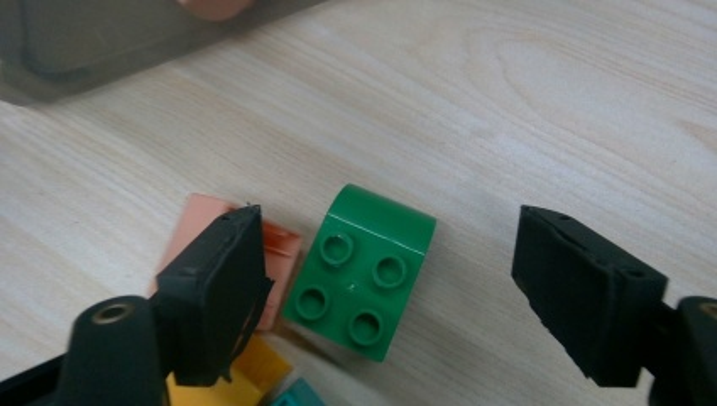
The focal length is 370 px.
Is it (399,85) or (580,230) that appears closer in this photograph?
(580,230)

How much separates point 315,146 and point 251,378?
0.080 metres

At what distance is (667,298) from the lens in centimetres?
11.7

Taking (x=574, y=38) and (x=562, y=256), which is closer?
(x=562, y=256)

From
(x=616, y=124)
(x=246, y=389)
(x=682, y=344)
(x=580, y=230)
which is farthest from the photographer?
(x=616, y=124)

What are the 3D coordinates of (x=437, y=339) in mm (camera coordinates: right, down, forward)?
(26, 44, 119)

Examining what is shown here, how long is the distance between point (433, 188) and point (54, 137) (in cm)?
15.1

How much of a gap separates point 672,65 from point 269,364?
177 mm

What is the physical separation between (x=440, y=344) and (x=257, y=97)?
0.369 feet

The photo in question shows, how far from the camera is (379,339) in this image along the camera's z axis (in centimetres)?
10.1

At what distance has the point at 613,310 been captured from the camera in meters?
0.062

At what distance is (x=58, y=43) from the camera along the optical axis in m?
0.154

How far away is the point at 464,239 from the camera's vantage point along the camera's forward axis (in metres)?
0.126

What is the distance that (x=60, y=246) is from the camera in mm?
136

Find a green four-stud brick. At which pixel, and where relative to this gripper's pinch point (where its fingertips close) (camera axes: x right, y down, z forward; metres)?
[362, 273], offset (-0.007, 0.014, -0.007)

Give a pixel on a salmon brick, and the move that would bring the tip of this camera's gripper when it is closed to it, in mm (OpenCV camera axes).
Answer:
(195, 219), offset (-53, -2, -14)

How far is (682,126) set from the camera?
13.0cm

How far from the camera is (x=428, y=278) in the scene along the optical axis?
0.124 meters

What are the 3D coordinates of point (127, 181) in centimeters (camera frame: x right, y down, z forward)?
(-8.8, -0.8, 14.0)
